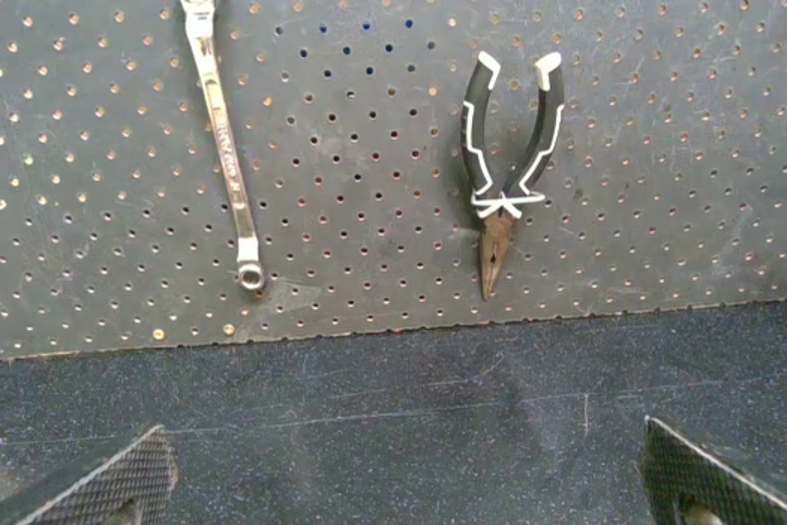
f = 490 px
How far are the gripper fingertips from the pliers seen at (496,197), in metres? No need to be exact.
That's about 0.26 m.
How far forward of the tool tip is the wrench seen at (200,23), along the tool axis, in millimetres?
The wrench seen at (200,23) is 222 mm ahead.
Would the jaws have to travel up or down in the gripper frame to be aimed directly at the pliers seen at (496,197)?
In the end effector's frame, pointing straight at the pliers seen at (496,197) requires the gripper to move down.
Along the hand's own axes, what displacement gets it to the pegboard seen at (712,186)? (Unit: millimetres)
Shift 206 mm to the right, 24 mm down and 273 mm forward.
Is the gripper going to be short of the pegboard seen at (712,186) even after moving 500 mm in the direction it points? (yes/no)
no
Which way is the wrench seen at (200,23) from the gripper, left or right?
The wrench seen at (200,23)? left.
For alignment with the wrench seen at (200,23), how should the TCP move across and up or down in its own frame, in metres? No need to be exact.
The sideways and vertical offset from the gripper's axis to the wrench seen at (200,23) is 0.12 m to the left and 0.08 m up.
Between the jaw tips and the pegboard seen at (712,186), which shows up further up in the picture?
The pegboard seen at (712,186) is further up in the picture.
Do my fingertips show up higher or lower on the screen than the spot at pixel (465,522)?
The fingertips are higher in the picture.
